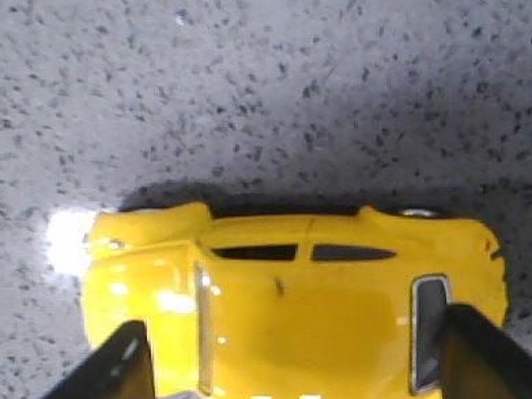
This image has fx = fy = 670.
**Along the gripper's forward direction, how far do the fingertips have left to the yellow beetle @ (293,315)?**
Close to 0.024 m.

